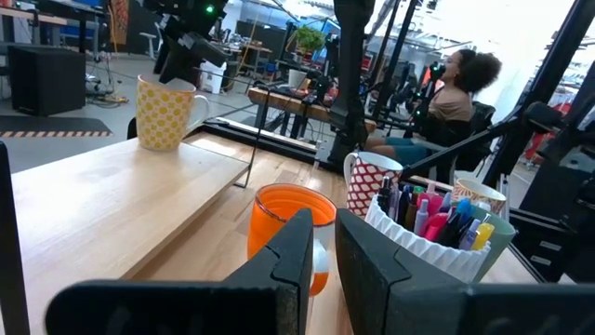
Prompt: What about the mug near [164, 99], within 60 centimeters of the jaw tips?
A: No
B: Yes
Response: B

